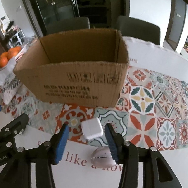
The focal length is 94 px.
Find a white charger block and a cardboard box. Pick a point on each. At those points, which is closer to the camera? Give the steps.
White charger block: at (91, 131), depth ≈ 19.6 cm
Cardboard box: at (73, 81), depth ≈ 16.2 cm
Compare the depths: 16.2 < 19.6
Closer: cardboard box
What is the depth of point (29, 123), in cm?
25.5
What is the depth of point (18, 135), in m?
0.238
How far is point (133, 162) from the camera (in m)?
0.051
